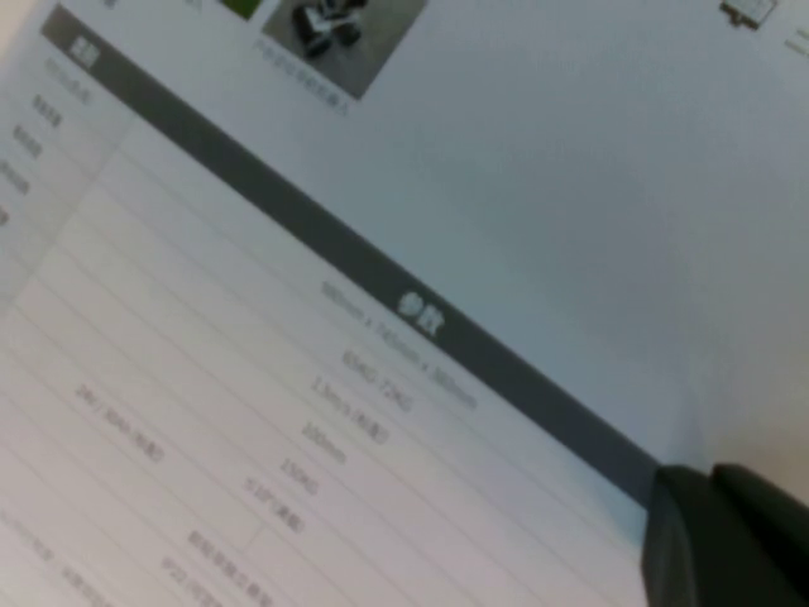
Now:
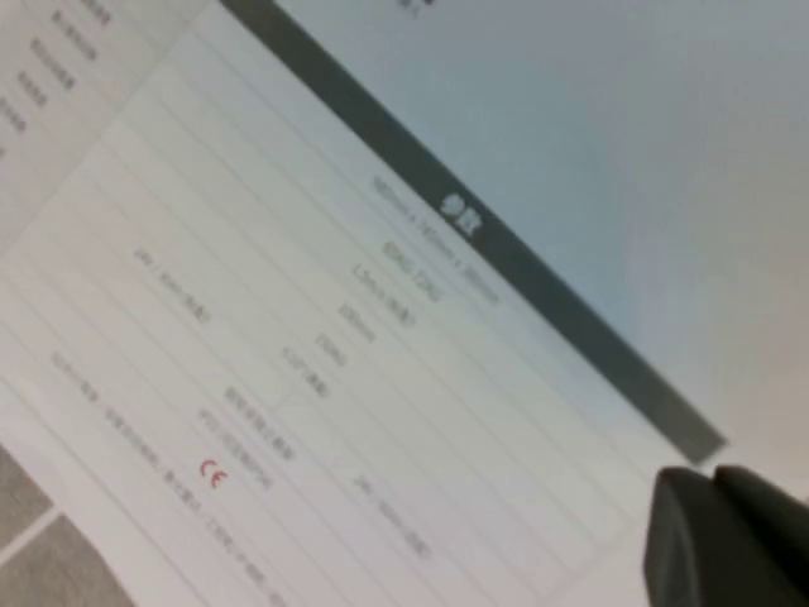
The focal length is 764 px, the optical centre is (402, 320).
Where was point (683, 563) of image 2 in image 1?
on the gripper
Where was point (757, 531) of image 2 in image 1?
on the gripper
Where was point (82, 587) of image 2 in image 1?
out of view
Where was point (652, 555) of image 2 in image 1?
on the gripper
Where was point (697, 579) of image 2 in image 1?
on the gripper
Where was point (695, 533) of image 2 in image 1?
on the gripper
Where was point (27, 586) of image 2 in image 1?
out of view
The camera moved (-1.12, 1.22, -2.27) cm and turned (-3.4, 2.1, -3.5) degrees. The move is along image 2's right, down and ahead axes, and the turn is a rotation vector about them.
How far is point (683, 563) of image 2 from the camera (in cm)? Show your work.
Match in image 1: it moves with the camera, so can't triangulate
Depth ~ 9.9 cm
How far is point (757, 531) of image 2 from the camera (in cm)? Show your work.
Match in image 1: it moves with the camera, so can't triangulate
Depth ~ 9.4 cm
